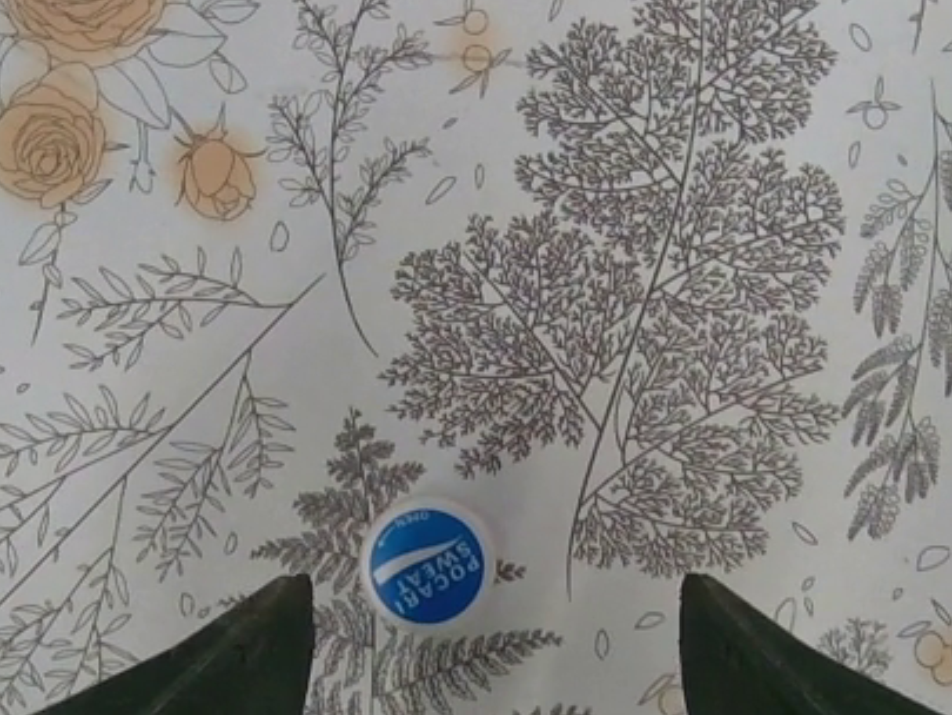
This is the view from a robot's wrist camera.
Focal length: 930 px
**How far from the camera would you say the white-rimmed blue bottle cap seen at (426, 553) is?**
19.6 cm

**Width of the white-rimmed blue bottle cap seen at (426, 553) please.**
2.7 cm

